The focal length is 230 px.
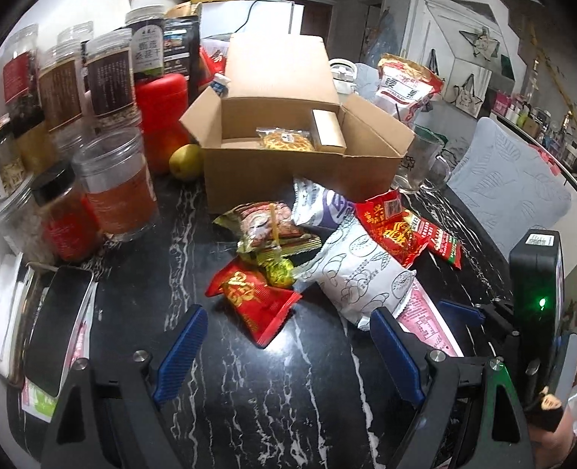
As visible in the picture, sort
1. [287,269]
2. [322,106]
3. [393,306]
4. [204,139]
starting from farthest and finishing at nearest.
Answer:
[322,106]
[204,139]
[287,269]
[393,306]

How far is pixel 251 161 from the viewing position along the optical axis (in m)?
0.223

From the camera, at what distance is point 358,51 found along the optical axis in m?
2.286

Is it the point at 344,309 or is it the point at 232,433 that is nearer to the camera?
the point at 232,433

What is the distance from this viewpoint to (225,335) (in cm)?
17.1

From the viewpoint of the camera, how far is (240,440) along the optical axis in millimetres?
113

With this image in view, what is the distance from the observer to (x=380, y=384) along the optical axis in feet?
0.495

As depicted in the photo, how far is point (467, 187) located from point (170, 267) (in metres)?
0.841

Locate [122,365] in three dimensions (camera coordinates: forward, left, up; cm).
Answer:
(5.7, 5.9, -4.5)

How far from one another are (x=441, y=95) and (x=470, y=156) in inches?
68.39

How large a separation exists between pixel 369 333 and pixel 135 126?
1.130 feet

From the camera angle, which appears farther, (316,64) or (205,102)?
(316,64)

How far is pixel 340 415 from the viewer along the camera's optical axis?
0.434ft

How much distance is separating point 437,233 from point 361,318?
19.8cm

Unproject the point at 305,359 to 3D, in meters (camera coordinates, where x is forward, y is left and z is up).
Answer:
(0.165, -0.014, -0.099)

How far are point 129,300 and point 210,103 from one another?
11.25 inches

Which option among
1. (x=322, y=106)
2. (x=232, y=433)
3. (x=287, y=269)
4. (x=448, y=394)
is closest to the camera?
(x=448, y=394)

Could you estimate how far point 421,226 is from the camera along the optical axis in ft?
0.937

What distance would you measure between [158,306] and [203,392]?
87 mm

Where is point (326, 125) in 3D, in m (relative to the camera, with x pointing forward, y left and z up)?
(0.385, -0.069, 0.197)

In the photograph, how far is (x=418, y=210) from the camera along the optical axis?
330mm

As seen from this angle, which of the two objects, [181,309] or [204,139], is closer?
[181,309]

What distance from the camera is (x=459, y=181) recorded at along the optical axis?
0.629 metres
